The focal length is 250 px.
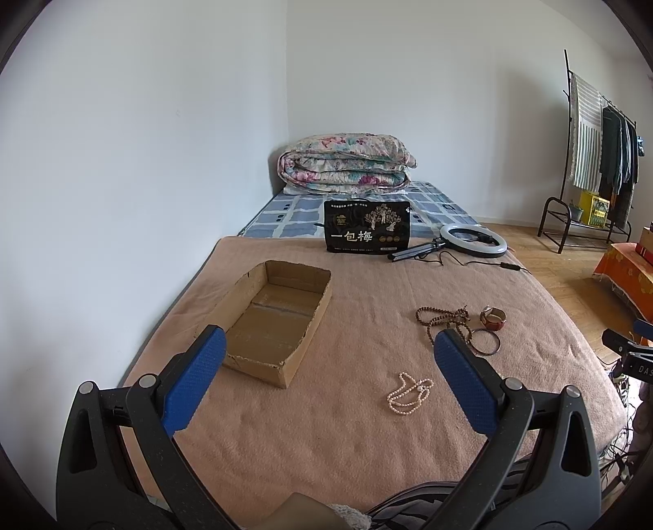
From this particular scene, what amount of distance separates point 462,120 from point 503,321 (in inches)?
67.19

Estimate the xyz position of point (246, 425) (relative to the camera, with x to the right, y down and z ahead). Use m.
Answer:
(-0.115, 0.239, 0.286)

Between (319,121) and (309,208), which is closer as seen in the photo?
(309,208)

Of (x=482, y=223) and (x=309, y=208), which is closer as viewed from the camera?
(x=309, y=208)

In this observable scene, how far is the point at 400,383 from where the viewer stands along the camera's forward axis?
0.346m

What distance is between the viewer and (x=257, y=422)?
291 mm

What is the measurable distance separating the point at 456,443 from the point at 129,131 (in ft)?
2.509

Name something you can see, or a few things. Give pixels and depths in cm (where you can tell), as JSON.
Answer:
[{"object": "empty cardboard box", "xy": [271, 326], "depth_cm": 45.9}, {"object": "pearl necklace", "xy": [409, 394]}]

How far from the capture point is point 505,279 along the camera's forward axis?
22.58 inches

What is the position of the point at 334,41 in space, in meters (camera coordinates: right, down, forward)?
(0.053, -1.516, 1.286)

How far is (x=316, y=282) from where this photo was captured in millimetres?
546

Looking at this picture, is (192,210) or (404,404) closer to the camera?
(404,404)

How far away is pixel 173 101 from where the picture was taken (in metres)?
0.444

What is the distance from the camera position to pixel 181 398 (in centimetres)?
6.8

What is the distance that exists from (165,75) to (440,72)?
5.856 ft

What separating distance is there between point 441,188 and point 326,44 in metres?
1.391

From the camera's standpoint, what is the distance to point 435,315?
18.85 inches

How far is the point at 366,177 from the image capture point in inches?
51.70
